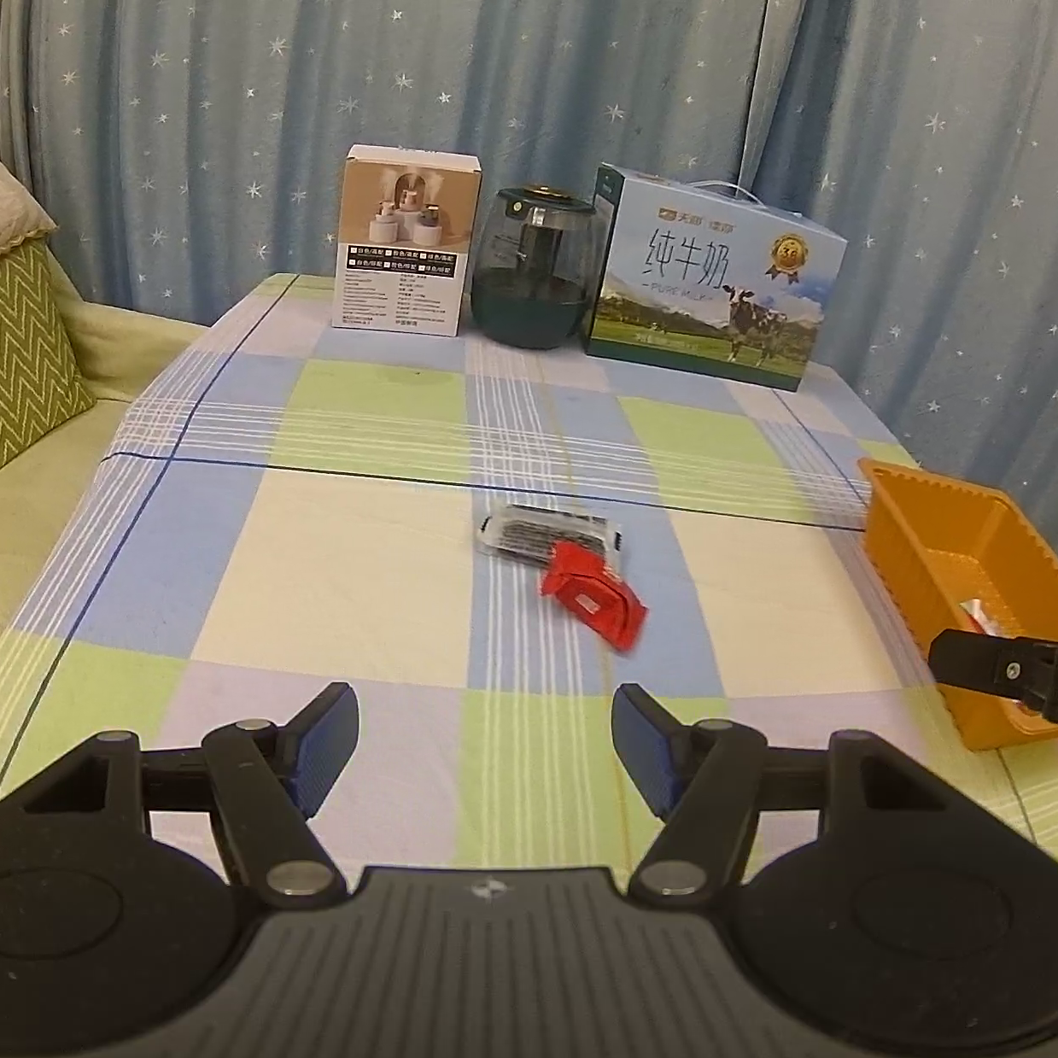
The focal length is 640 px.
<question>Is the statement that the blue milk carton box seen at column 710, row 283 outsizes the red snack packet seen at column 577, row 580 in real life untrue?</question>
<answer>no</answer>
<question>In a horizontally flipped, selfie-style version of this photo, is the orange tray seen at column 942, row 541 on the left or right?</question>
<answer>left</answer>
<question>If you covered the half of the photo that doesn't show the blue milk carton box seen at column 710, row 283, which half would stay visible, left or right?</question>
<answer>right</answer>
